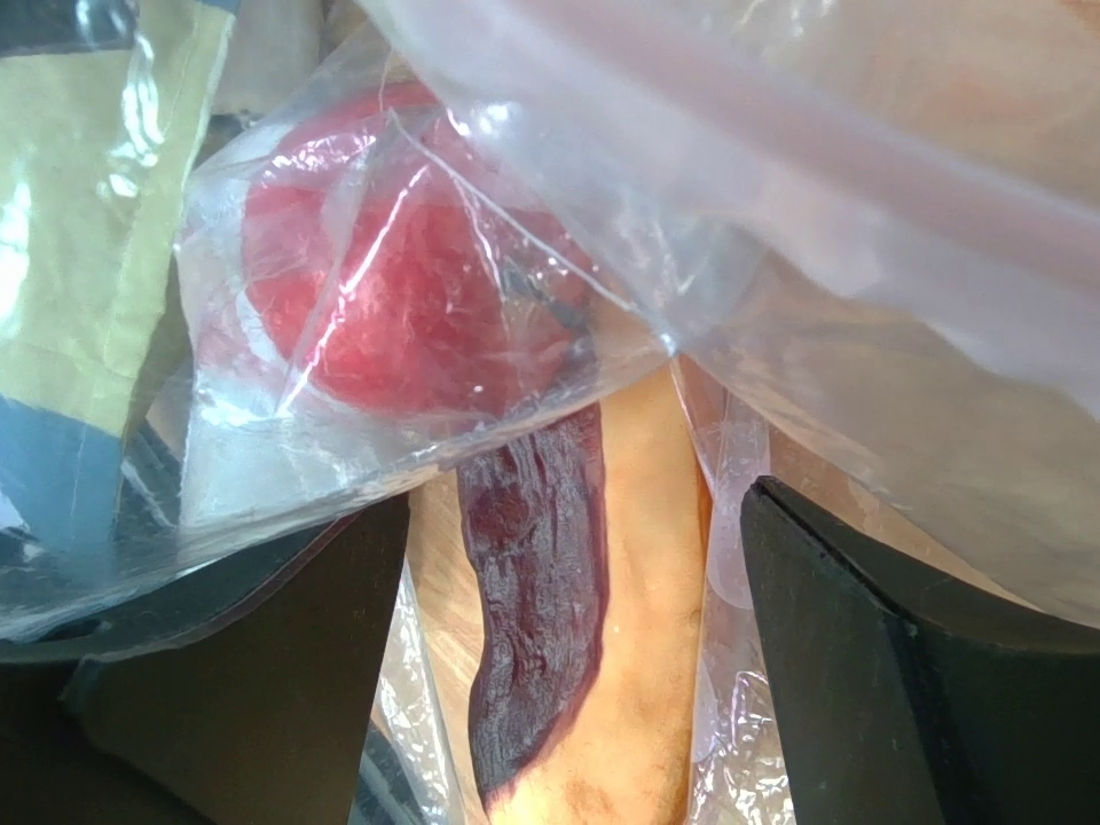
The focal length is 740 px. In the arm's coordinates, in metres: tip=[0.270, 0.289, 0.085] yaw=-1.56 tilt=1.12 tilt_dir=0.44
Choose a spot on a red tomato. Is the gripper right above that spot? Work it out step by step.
Red tomato: pixel (457, 359)
Spot straight below the gripper: (625, 492)
Offset right in the image ≈ -0.041 m
Offset up in the image ≈ 0.031 m
Image right, in the arm's axes = (cos(yaw), sin(yaw)) = (cos(-1.56), sin(-1.56)) = (0.011, -1.000)
Image up, in the arm's axes = (-sin(yaw), cos(yaw)) = (1.000, 0.011)
Move = offset right × image right + offset up × image up = -0.041 × (0.011, -1.000) + 0.031 × (1.000, 0.011) = (0.031, 0.041) m
Goal = tip + move = (0.270, 0.289) + (0.031, 0.041) = (0.301, 0.330) m
Length of the move = √(0.031² + 0.041²) = 0.051 m
Lined up (within 0.02 m)? 0.051 ≥ 0.02, so no
